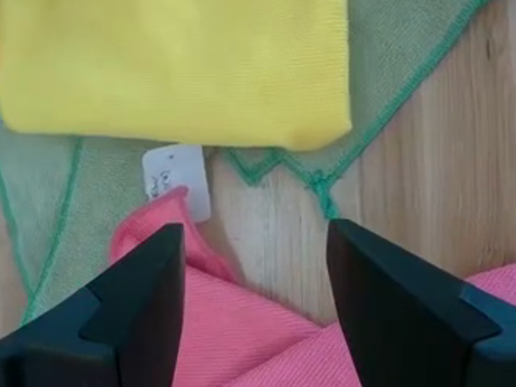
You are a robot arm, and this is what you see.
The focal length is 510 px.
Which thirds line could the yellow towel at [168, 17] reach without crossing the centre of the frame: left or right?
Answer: left
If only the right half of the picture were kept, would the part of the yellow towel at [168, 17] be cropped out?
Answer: yes
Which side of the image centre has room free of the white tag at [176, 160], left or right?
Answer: right
